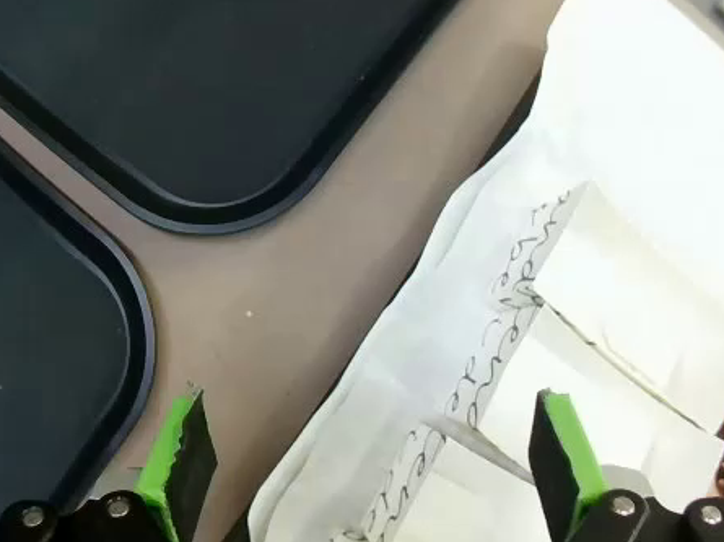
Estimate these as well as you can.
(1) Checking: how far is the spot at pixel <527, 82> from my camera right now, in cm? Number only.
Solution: 27.8
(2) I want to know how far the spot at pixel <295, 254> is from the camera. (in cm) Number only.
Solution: 25.4
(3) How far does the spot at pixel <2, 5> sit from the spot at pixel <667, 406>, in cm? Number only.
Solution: 37.2
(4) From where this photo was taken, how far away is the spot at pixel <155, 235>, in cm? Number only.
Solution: 24.8
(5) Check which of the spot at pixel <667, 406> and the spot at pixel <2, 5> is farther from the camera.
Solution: spot at pixel <2, 5>
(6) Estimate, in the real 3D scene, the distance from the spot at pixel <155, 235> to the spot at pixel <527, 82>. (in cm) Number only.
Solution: 19.4
